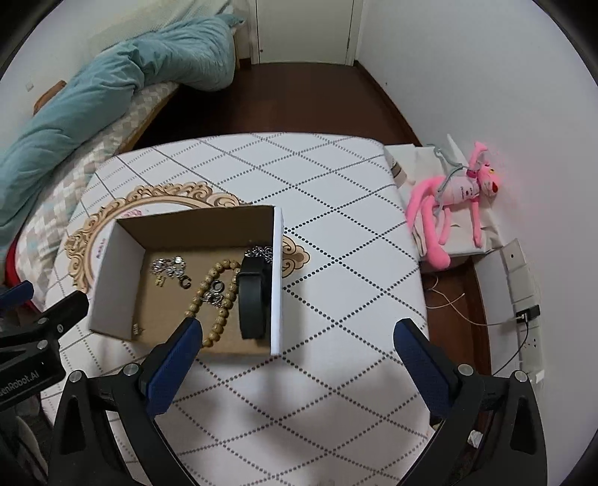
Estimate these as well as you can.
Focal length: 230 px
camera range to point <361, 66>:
143.4 centimeters
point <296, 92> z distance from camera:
123.3 centimeters
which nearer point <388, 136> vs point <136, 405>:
point <136, 405>
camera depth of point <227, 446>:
15.6 centimeters
